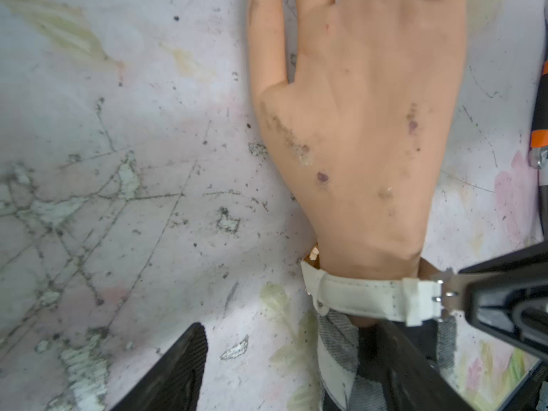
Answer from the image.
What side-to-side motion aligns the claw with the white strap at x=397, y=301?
Around 0.039 meters to the right.
